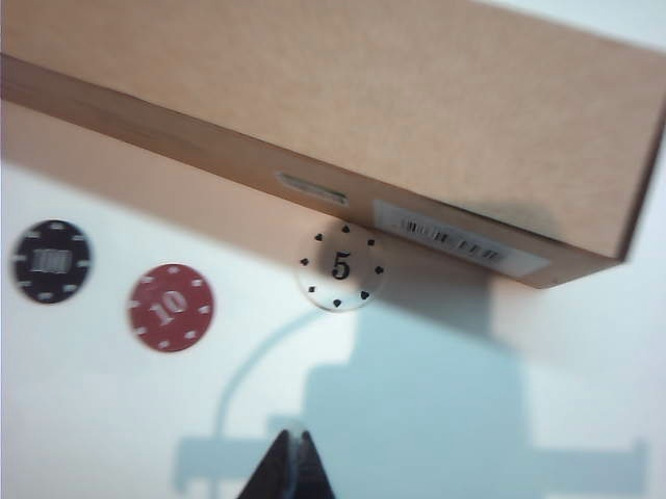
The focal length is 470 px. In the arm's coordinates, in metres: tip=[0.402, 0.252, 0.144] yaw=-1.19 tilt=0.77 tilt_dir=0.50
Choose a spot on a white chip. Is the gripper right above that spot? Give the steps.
White chip: pixel (340, 268)
Going straight down, the gripper lands at: (347, 390)
Error right in the image ≈ -0.003 m
Error up in the image ≈ 0.050 m
Image right, in the arm's axes = (cos(yaw), sin(yaw)) = (cos(-1.19), sin(-1.19)) = (0.372, -0.928)
Image up, in the arm's axes = (-sin(yaw), cos(yaw)) = (0.928, 0.372)
Move = error right * image right + error up * image up = -0.003 * (0.372, -0.928) + 0.050 * (0.928, 0.372) = (0.045, 0.021) m
Target = tip + move = (0.402, 0.252) + (0.045, 0.021) = (0.447, 0.273) m
Distance to move = sqrt(0.045^2 + 0.021^2) = 0.050 m
Lined up (within 0.02 m)? 0.050 >= 0.02, so no
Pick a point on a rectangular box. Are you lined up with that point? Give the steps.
Rectangular box: pixel (342, 103)
Going straight down, the gripper lands at: (347, 390)
Error right in the image ≈ 0.005 m
Error up in the image ≈ 0.088 m
Image right, in the arm's axes = (cos(yaw), sin(yaw)) = (cos(-1.19), sin(-1.19)) = (0.372, -0.928)
Image up, in the arm's axes = (-sin(yaw), cos(yaw)) = (0.928, 0.372)
Move = error right * image right + error up * image up = 0.005 * (0.372, -0.928) + 0.088 * (0.928, 0.372) = (0.084, 0.028) m
Target = tip + move = (0.402, 0.252) + (0.084, 0.028) = (0.486, 0.280) m
Distance to move = sqrt(0.084^2 + 0.028^2) = 0.089 m
Lined up (within 0.02 m)? 0.089 >= 0.02, so no
